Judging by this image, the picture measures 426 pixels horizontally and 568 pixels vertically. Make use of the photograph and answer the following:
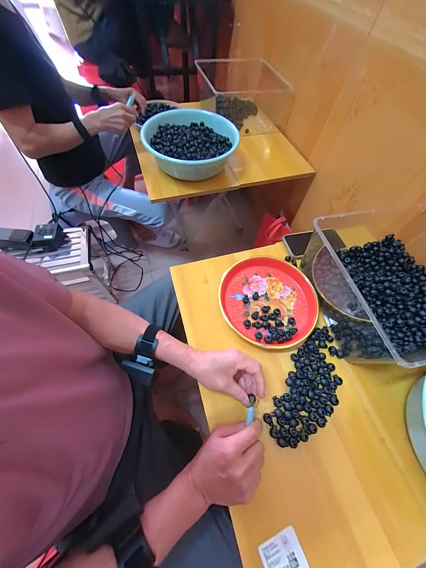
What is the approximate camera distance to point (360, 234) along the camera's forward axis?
0.56 meters

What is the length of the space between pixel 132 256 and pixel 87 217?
261mm

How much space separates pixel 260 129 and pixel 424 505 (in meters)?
1.04

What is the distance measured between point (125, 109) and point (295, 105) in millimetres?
546

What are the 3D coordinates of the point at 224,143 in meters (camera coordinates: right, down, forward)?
(0.035, -0.431, 0.642)

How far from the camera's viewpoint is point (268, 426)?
1.231 feet

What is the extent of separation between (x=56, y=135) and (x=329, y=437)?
34.99 inches

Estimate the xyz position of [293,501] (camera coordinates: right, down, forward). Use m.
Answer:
(0.124, 0.335, 0.323)

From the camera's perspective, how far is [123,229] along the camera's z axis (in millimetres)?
1044

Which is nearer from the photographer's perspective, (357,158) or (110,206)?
(357,158)

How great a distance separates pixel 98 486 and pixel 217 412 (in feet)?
0.67

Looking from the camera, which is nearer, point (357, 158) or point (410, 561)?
point (410, 561)

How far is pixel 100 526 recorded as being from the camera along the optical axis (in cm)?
26.1

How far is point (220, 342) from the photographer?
43.8 centimetres

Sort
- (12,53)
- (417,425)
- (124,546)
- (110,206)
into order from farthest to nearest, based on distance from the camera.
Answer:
1. (110,206)
2. (12,53)
3. (417,425)
4. (124,546)

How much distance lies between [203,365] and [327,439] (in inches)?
9.79

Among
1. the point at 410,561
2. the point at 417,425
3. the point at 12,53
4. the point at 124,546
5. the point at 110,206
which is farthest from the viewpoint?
the point at 110,206

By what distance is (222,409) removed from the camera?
1.263ft

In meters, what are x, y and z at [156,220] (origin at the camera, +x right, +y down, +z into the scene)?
(-0.209, -0.237, 0.780)

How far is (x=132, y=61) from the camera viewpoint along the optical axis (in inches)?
38.88

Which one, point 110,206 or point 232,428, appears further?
point 110,206

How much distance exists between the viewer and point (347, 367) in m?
0.42

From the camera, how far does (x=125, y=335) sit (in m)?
0.37
